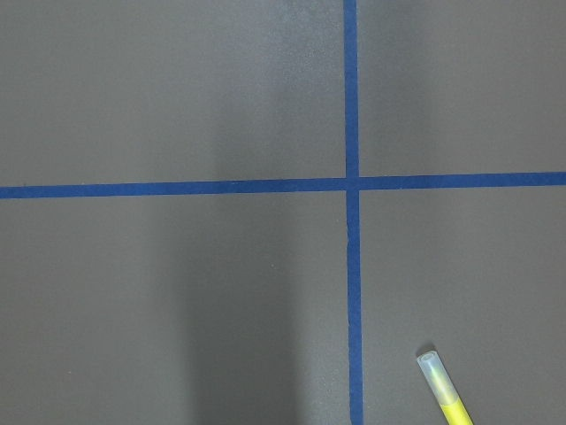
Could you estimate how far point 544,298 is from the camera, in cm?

29.9 centimeters

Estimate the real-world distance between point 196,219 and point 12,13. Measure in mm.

236 millimeters

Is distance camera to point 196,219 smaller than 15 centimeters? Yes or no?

no

